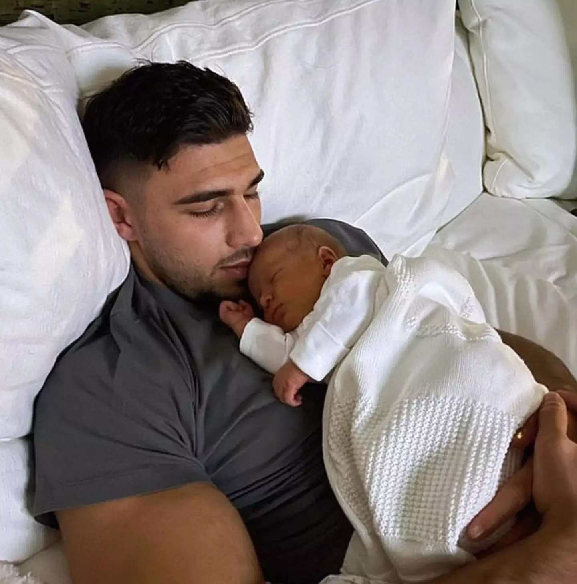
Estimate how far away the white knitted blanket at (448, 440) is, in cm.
98.9
